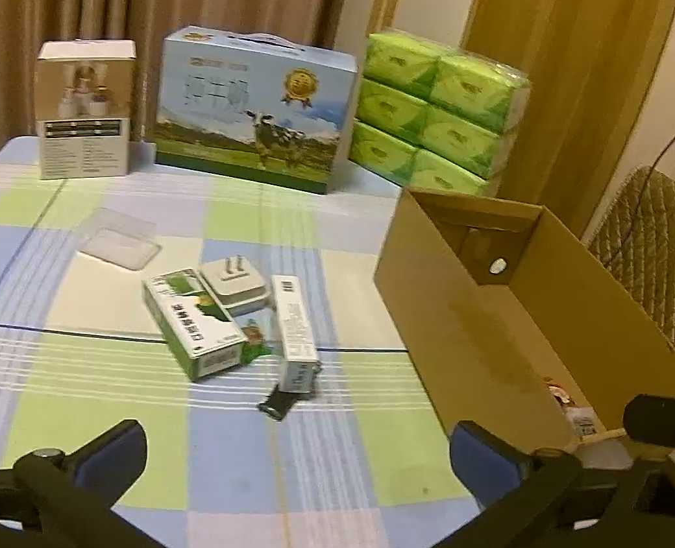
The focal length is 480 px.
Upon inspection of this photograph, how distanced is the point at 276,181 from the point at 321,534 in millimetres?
516

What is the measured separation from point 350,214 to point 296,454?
0.407 m

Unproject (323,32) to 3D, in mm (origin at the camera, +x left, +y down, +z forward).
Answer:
(33, -775, 1418)

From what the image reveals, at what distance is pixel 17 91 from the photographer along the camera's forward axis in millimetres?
1258

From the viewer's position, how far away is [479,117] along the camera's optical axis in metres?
0.675

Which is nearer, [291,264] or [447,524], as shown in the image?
[447,524]

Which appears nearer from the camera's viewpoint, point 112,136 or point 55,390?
point 55,390

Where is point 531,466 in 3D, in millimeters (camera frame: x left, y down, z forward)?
(-44, 42, 95)

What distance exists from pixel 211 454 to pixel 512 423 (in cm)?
22.4

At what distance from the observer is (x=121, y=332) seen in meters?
0.413

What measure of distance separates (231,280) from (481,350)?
24.5 cm

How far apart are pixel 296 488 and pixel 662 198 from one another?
2.917 feet

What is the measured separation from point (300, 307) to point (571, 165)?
2.616 feet

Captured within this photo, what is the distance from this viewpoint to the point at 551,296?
56.0cm

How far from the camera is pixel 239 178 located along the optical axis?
699 millimetres

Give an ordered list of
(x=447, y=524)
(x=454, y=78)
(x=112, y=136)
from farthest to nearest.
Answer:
(x=454, y=78), (x=112, y=136), (x=447, y=524)

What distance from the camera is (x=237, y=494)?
0.315 meters

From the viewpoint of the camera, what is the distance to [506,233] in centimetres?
57.6

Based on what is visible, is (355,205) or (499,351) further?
(355,205)

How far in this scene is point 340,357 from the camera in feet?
1.510

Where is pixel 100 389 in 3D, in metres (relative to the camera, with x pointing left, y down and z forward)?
(0.193, 0.093, 0.356)

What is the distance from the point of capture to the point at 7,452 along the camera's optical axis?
281mm

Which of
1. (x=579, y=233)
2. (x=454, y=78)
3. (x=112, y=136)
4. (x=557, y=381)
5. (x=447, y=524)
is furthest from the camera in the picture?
(x=579, y=233)
